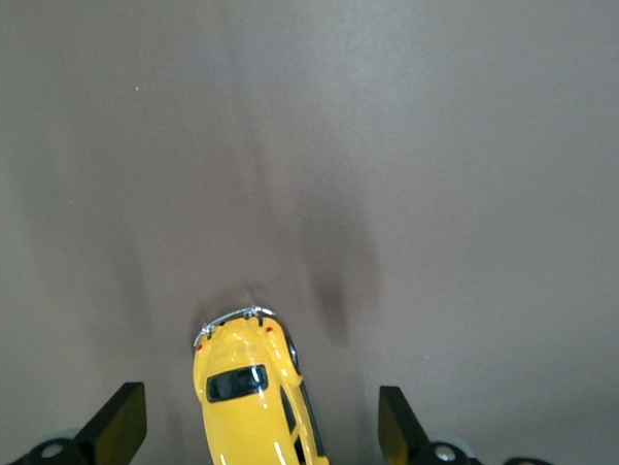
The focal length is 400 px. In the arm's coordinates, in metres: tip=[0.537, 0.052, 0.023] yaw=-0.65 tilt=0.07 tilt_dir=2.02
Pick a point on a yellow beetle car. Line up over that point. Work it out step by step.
Yellow beetle car: pixel (253, 413)
Where the gripper would land: (265, 394)
Error right in the image ~ -0.005 m
Error up in the image ~ -0.008 m
Image right, in the arm's axes = (cos(yaw), sin(yaw)) = (cos(-0.65), sin(-0.65)) = (0.796, -0.605)
Image up, in the arm's axes = (-sin(yaw), cos(yaw)) = (0.605, 0.796)
Move = error right * image right + error up * image up = -0.005 * (0.796, -0.605) + (-0.008) * (0.605, 0.796) = (-0.009, -0.003) m
New position = tip + move = (0.537, 0.052) + (-0.009, -0.003) = (0.528, 0.049) m
Length of the move = sqrt((-0.009)**2 + (-0.003)**2) = 0.009 m
Lined up to begin with (within 0.02 m)? 0.009 < 0.02, so yes
